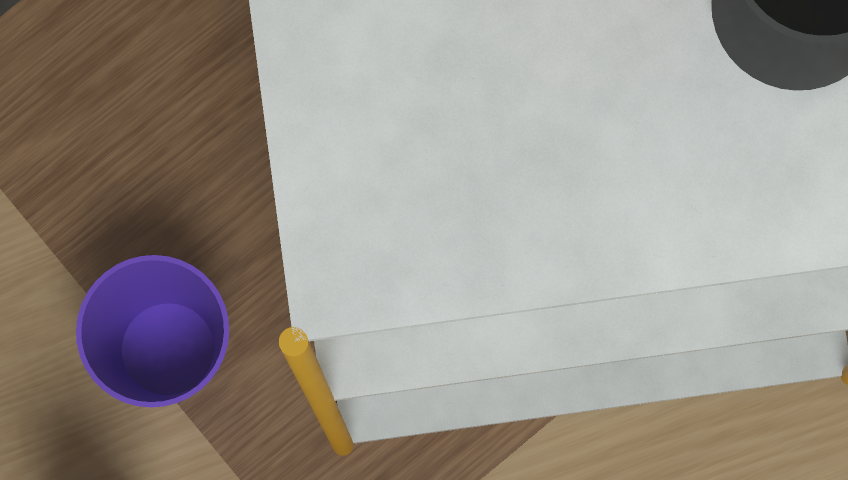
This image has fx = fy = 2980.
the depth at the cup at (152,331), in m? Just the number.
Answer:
1.78
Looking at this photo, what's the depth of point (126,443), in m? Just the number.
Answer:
1.77
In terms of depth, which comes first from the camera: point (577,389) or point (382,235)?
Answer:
point (382,235)
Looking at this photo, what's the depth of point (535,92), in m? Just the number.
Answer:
1.28
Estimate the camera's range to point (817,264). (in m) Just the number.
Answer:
1.27
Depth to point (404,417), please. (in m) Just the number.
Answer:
1.76
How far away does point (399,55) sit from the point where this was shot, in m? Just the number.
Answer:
1.29
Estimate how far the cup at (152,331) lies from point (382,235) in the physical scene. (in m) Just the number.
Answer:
0.53
